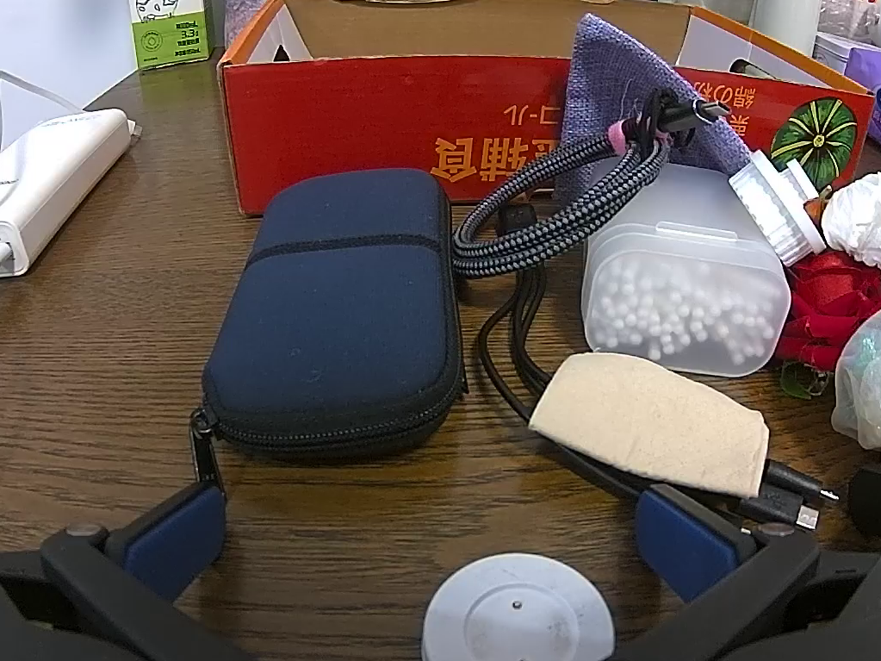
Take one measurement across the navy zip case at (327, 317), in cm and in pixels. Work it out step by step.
Real size ≈ 6.7 cm
Endpoints: (221, 326), (456, 307)
Size in pixels = √((456 − 221)² + (326 − 307)²) = 236 px
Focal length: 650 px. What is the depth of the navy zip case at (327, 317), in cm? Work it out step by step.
Depth = focal length × real size / size in pixels = 650 × 6.7 / 236 = 18.5 cm
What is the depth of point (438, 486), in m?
0.16
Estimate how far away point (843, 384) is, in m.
0.15
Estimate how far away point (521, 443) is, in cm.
17.6
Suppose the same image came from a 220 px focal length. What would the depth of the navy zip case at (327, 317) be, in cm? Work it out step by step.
Depth = focal length × real size / size in pixels = 220 × 6.7 / 236 = 6.2 cm
